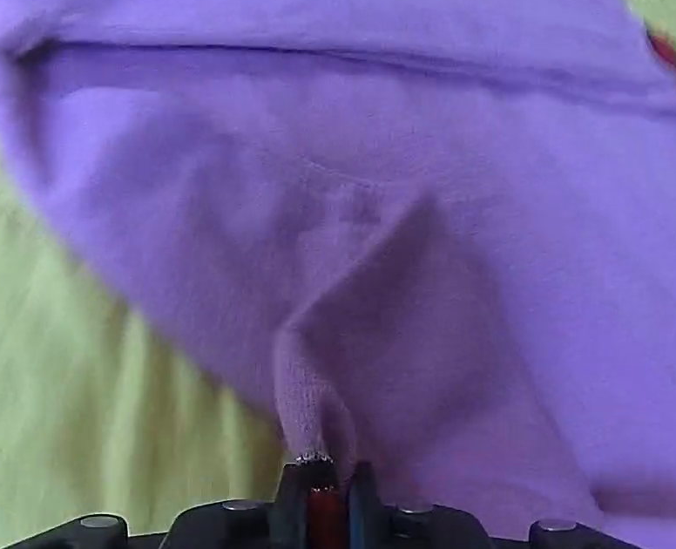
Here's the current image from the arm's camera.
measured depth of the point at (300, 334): 180mm
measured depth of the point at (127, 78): 228mm
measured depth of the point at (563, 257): 252mm
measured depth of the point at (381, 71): 285mm
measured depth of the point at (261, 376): 177mm
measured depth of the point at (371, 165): 243mm
